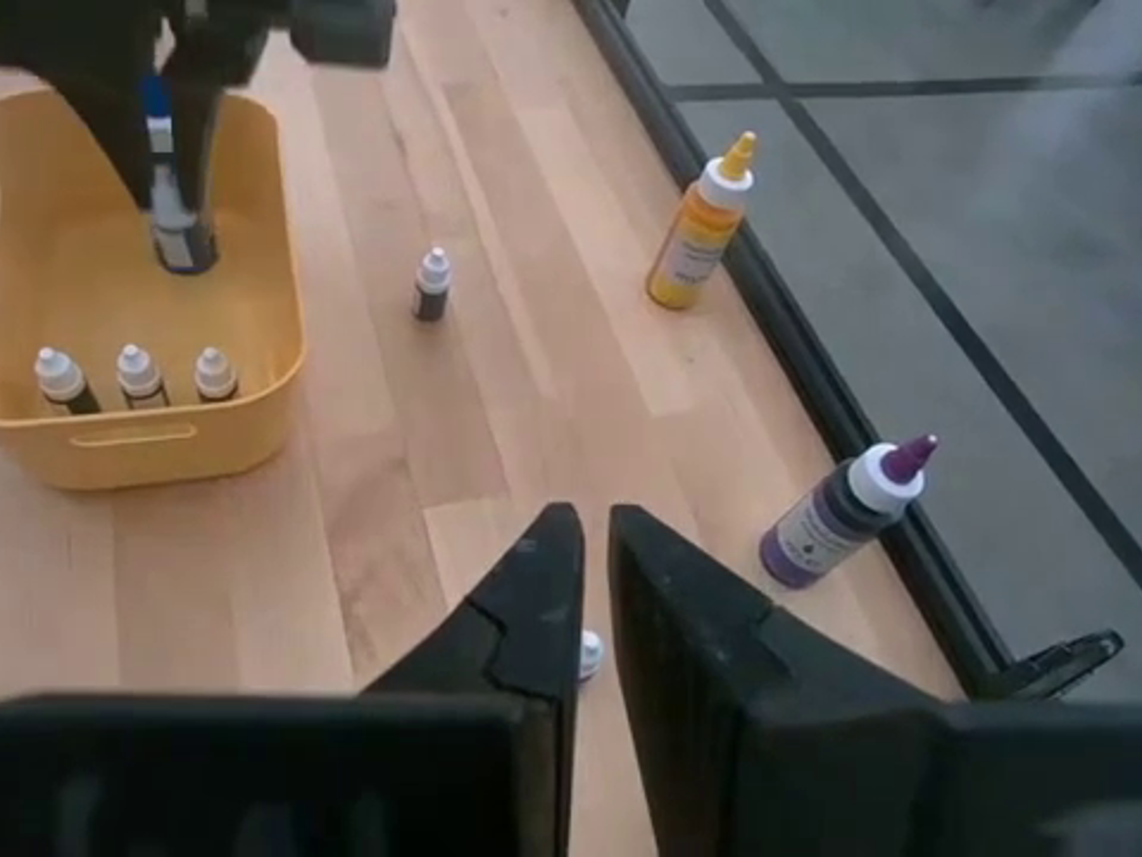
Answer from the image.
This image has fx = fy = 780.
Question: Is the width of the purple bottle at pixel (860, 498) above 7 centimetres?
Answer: no

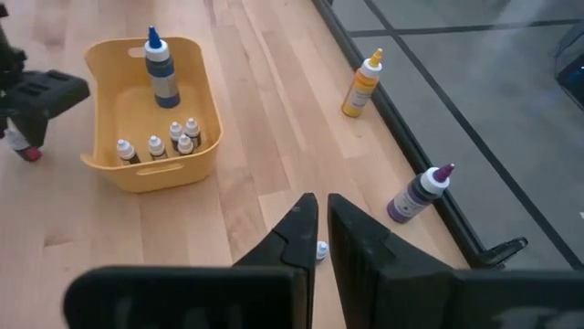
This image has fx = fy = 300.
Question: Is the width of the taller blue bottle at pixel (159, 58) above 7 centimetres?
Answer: no

